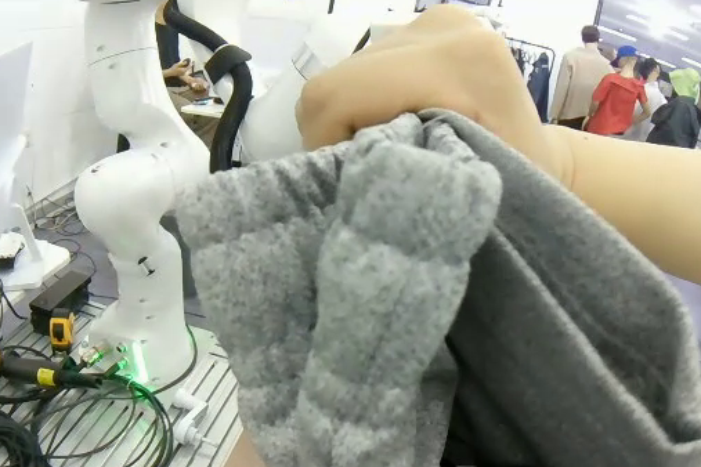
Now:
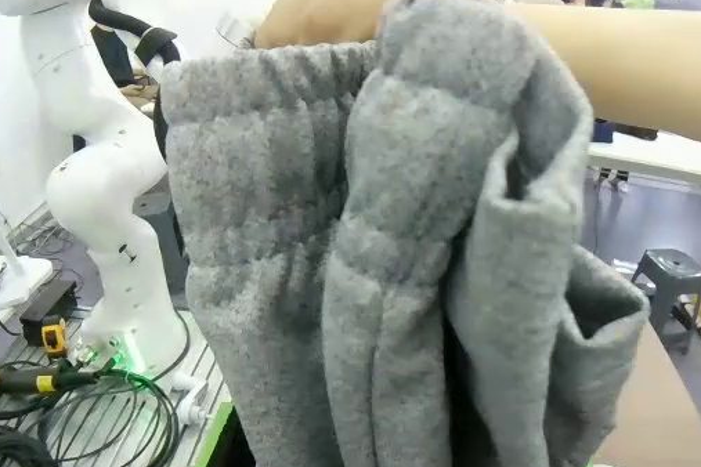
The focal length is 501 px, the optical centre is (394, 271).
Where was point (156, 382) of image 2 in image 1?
[157, 395]
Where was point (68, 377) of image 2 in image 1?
[70, 376]
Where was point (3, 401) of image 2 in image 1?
[0, 384]
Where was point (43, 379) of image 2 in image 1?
[45, 372]
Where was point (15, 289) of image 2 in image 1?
[30, 274]
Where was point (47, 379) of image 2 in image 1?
[49, 373]
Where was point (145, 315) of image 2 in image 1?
[156, 328]
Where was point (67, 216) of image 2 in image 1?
[92, 217]
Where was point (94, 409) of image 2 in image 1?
[91, 411]
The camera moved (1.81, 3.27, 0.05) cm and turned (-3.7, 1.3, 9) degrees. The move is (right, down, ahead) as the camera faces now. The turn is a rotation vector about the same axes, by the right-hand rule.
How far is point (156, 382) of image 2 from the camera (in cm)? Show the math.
Same point in image 1: (157, 395)
Lens distortion: too large to triangulate
Depth by eye ≈ 75.4 cm
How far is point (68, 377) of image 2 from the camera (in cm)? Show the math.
Same point in image 1: (70, 376)
Lens distortion: too large to triangulate
Depth by eye ≈ 65.4 cm
